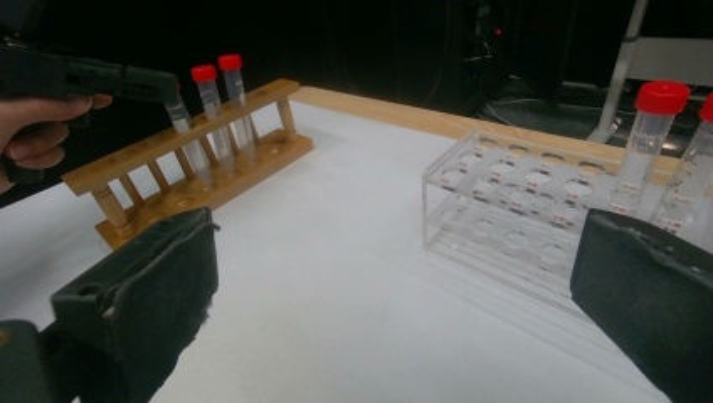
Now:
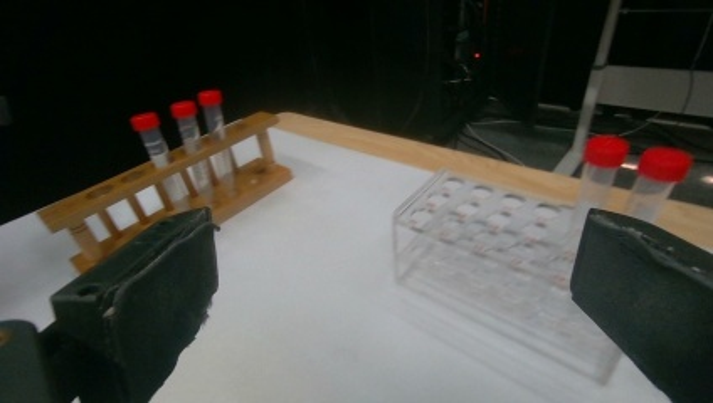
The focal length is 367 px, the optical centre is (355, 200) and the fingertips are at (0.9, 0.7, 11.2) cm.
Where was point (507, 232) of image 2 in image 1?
[546, 190]
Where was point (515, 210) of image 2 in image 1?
[554, 168]
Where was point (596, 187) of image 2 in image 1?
[646, 142]
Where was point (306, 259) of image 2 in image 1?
[331, 226]
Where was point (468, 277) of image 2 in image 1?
[503, 239]
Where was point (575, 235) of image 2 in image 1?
[623, 191]
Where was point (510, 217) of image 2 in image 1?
[549, 175]
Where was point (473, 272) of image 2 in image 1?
[508, 234]
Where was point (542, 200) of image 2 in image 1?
[583, 158]
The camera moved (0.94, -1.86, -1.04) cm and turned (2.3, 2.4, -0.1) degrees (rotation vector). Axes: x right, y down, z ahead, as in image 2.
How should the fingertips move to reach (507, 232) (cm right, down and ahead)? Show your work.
Match in image 1: (546, 190)
Lens distortion: small
With the camera's turn undone = (546, 190) rotated by (-2.3, -2.4, 0.1) degrees = (527, 205)
Parallax in y = 205 - 232 = -27 px
Pixels from centre = 205 - 200 = 5 px
Depth = (focal length * move down - pixels from centre * move ahead) / parallax = (367 * (-1.86) - 5 * (-1.04)) / (-27) = (-682.62 - (-5.2)) / (-27) = -677.42 / (-27) = 25.1 cm
Right of the camera = (x - centre x) * depth / focal length = (507 - 355) * 25.1 / 367 = 10.4 cm
Down from the camera = (y - centre y) * depth / focal length = (232 - 200) * 25.1 / 367 = 2.2 cm
From the fingertips = (right, down, depth) - fingertips = (10.4, 2.2, 25.1) - (0.9, 0.7, 11.2) = (9.5, 1.5, 13.9) cm
Between the fingers? no
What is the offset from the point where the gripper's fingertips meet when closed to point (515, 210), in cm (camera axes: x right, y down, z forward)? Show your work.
Match in image 1: (554, 168)
Lens distortion: small
With the camera's turn undone = (554, 168) rotated by (-2.3, -2.4, 0.1) degrees = (534, 184)
Parallax in y = 184 - 210 = -26 px
Pixels from centre = 184 - 200 = -16 px
Depth = (focal length * move down - pixels from centre * move ahead) / parallax = (367 * (-1.86) - (-16) * (-1.04)) / (-26) = (-682.62 - 16.64) / (-26) = -699.26 / (-26) = 26.9 cm
Right of the camera = (x - centre x) * depth / focal length = (515 - 355) * 26.9 / 367 = 11.7 cm
Down from the camera = (y - centre y) * depth / focal length = (210 - 200) * 26.9 / 367 = 0.7 cm
From the fingertips = (right, down, depth) - fingertips = (11.7, 0.7, 26.9) - (0.9, 0.7, 11.2) = (10.8, 0.0, 15.7) cm
Between the fingers? no
